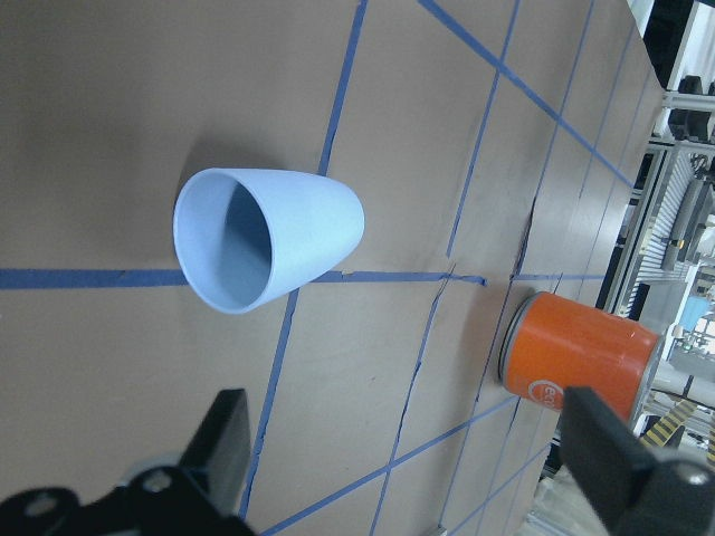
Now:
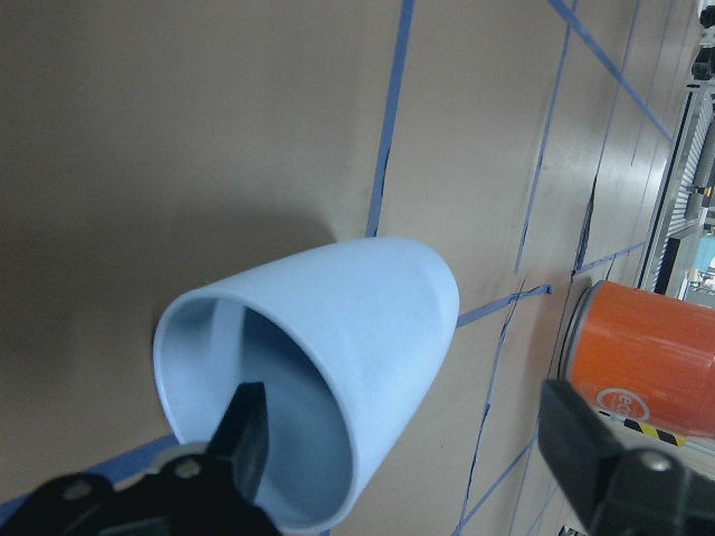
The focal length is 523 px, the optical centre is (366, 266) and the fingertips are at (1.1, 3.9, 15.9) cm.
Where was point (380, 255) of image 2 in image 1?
[315, 182]
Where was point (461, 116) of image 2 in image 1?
[395, 121]
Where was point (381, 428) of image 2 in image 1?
[290, 263]
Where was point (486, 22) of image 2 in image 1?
[417, 60]
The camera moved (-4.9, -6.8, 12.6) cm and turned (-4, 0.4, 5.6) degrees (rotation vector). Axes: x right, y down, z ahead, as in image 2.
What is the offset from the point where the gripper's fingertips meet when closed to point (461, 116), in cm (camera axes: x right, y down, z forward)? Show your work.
Match in image 1: (395, 121)
Lens distortion: small
Corrected for the turn = (395, 121) rotated by (4, -0.4, -5.6) degrees = (376, 79)
Parallax in x = 376 - 461 = -85 px
Pixels from centre = 376 - 366 = 10 px
Depth = (focal length * move right - pixels from centre * move ahead) / parallax = (523 * (-4.9) - 10 * 12.6) / (-85) = (-2562.7 - 126) / (-85) = -2688.7 / (-85) = 31.6 cm
Right of the camera = (x - centre x) * depth / focal length = (461 - 366) * 31.6 / 523 = 5.7 cm
Down from the camera = (y - centre y) * depth / focal length = (116 - 266) * 31.6 / 523 = -9.1 cm
From the fingertips = (right, down, depth) - fingertips = (5.7, -9.1, 31.6) - (1.1, 3.9, 15.9) = (4.6, -13.0, 15.7) cm
Between the fingers? no
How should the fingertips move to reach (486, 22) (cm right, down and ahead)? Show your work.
Match in image 1: (417, 60)
Lens distortion: small
Corrected for the turn = (417, 60) rotated by (4, -0.4, -5.6) degrees = (392, 13)
Parallax in x = 392 - 486 = -94 px
Pixels from centre = 392 - 366 = 26 px
Depth = (focal length * move right - pixels from centre * move ahead) / parallax = (523 * (-4.9) - 26 * 12.6) / (-94) = (-2562.7 - 327.6) / (-94) = -2890.3 / (-94) = 30.7 cm
Right of the camera = (x - centre x) * depth / focal length = (486 - 366) * 30.7 / 523 = 7.0 cm
Down from the camera = (y - centre y) * depth / focal length = (22 - 266) * 30.7 / 523 = -14.3 cm
From the fingertips = (right, down, depth) - fingertips = (7.0, -14.3, 30.7) - (1.1, 3.9, 15.9) = (5.9, -18.2, 14.8) cm
Between the fingers? no
